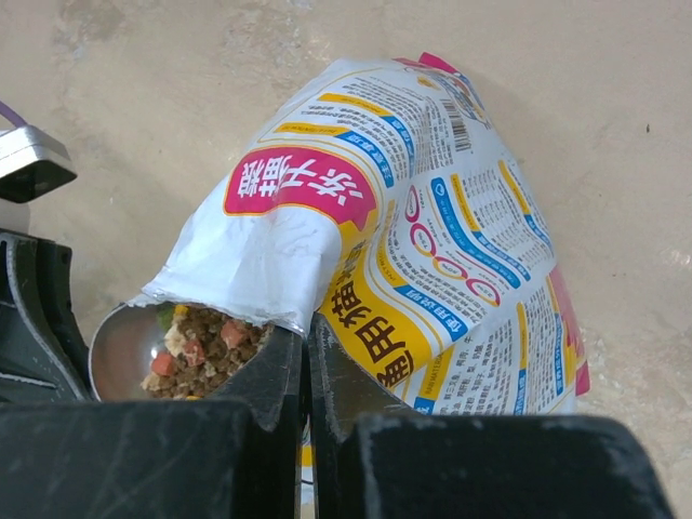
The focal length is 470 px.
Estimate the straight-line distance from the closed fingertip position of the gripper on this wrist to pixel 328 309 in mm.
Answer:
21

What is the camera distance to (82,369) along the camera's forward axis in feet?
0.88

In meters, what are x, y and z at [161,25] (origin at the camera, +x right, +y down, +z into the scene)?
(-0.195, -0.248, 0.483)

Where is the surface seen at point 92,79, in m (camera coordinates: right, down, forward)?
(-0.277, -0.197, 0.492)

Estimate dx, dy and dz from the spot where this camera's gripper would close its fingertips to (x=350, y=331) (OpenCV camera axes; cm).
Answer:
(1.5, -0.3, 1.9)

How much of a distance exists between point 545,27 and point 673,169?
162 millimetres

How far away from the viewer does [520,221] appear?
28.1 cm

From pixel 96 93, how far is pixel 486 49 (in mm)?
400

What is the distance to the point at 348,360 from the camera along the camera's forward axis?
102 millimetres

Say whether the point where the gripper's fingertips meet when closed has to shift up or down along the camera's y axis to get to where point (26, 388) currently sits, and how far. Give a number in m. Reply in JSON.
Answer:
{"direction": "down", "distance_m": 0.045}

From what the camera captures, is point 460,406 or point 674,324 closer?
point 460,406

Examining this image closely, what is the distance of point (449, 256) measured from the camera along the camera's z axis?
21.4 cm

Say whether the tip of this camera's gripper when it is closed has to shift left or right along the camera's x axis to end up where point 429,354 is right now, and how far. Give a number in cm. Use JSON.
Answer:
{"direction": "right", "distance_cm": 4.5}

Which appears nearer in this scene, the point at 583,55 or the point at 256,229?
the point at 256,229

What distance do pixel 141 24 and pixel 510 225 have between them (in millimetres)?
446

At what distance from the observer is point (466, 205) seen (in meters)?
0.24

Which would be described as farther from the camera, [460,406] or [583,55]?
[583,55]

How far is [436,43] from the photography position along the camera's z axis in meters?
0.44

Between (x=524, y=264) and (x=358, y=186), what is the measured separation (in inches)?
4.93

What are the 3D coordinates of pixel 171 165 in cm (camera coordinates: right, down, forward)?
(-18.0, -9.6, 47.2)

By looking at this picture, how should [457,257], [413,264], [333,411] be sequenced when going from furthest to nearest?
[457,257] → [413,264] → [333,411]

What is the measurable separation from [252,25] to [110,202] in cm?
23.4

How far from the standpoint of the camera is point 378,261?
0.607 feet

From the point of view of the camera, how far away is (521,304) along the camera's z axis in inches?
9.30

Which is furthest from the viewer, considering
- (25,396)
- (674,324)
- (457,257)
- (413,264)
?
(674,324)

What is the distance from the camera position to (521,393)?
237 mm
